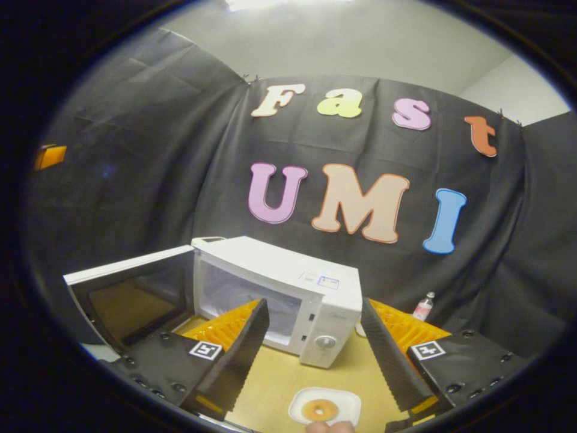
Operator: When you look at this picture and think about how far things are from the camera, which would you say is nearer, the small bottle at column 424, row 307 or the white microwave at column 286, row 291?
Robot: the white microwave
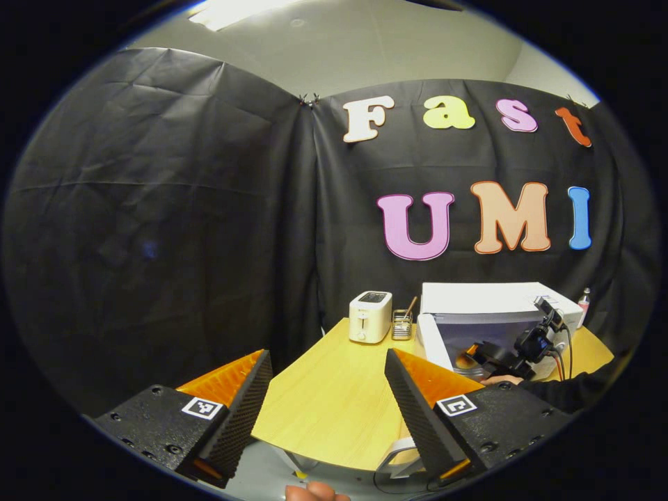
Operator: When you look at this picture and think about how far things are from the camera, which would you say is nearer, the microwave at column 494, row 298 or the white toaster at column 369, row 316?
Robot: the microwave
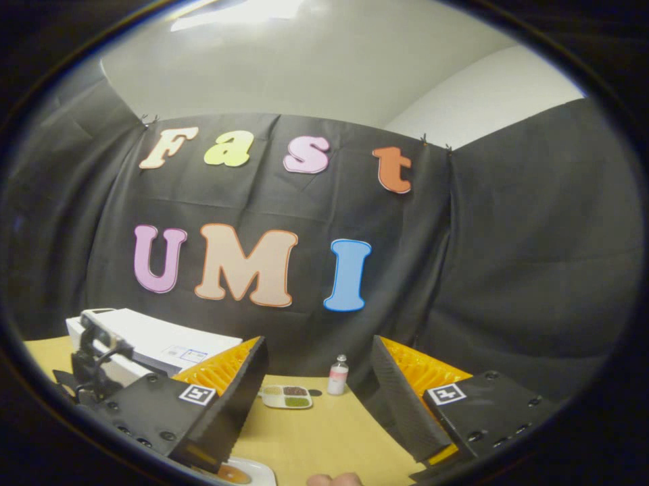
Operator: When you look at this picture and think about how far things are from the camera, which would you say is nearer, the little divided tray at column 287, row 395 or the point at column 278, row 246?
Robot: the little divided tray at column 287, row 395
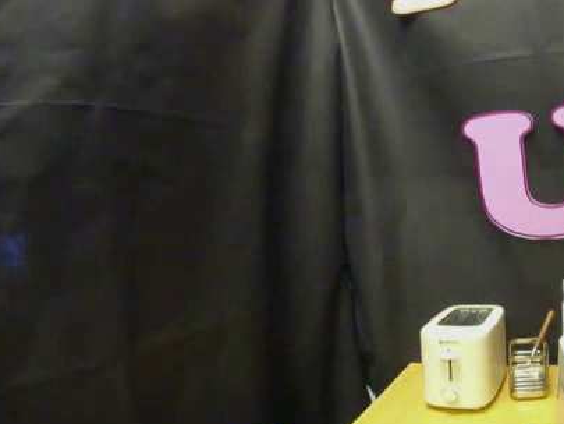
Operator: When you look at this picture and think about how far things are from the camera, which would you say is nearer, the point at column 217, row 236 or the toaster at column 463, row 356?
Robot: the toaster at column 463, row 356
